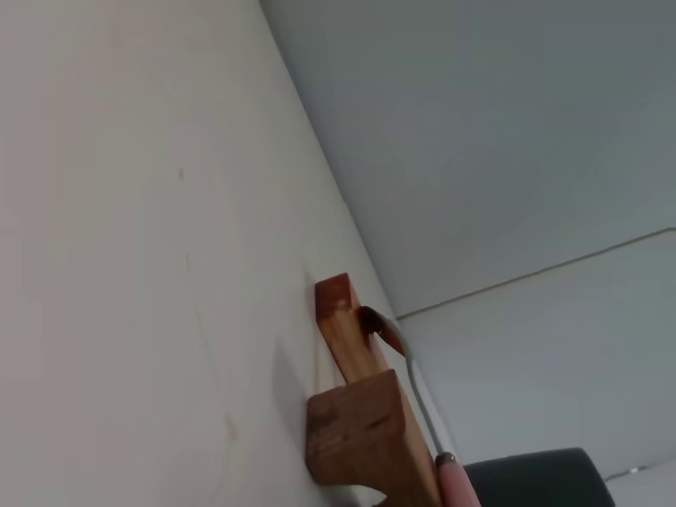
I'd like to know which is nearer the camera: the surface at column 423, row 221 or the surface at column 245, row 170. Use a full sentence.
In the depth comparison of the surface at column 423, row 221 and the surface at column 245, row 170, the closer one is the surface at column 245, row 170.
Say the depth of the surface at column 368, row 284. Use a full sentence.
The camera sees the surface at column 368, row 284 at a depth of 53.3cm.
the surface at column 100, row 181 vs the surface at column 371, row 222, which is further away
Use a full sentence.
Depth comparison of the surface at column 100, row 181 and the surface at column 371, row 222: the farther is the surface at column 371, row 222.
